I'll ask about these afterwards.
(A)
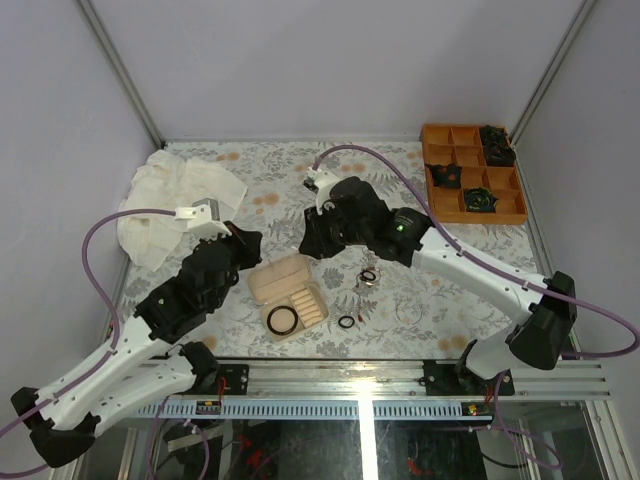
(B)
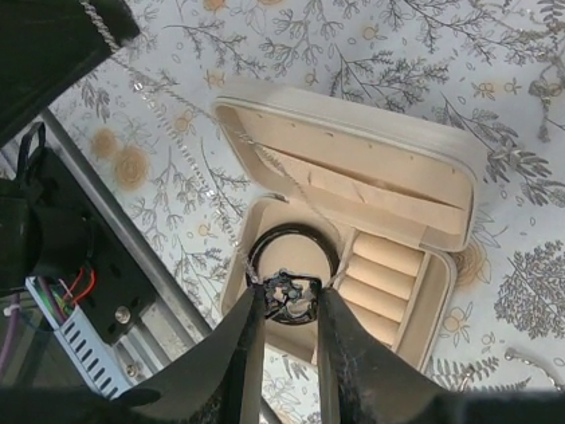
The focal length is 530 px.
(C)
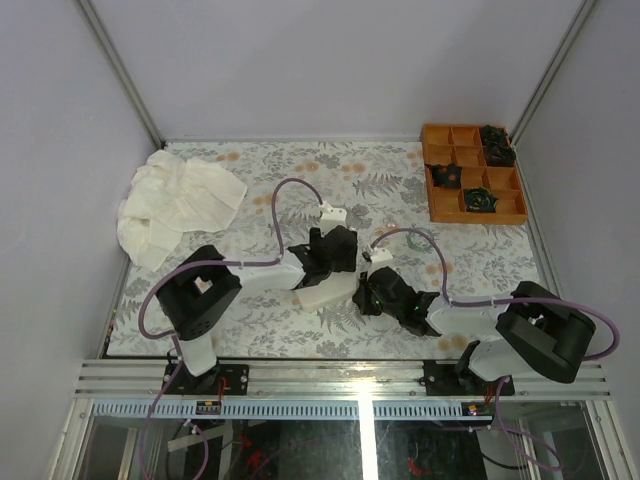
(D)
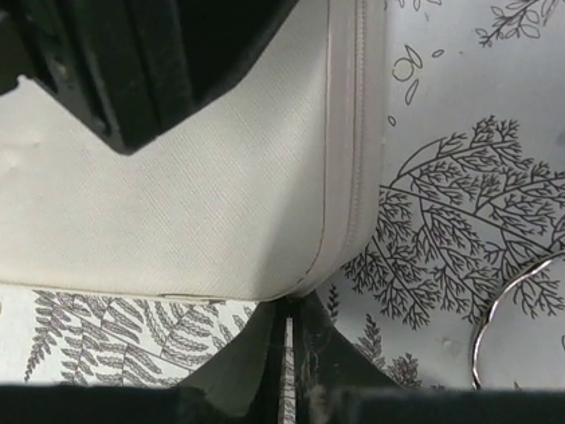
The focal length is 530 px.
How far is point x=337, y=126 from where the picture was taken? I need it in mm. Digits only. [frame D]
111
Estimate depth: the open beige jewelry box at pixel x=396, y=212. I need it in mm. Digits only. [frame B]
343
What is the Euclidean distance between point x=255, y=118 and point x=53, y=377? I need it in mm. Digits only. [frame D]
134
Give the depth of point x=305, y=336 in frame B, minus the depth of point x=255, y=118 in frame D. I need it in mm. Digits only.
275
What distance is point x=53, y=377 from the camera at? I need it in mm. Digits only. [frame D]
188
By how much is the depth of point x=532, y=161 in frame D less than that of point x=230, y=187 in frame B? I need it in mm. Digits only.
300
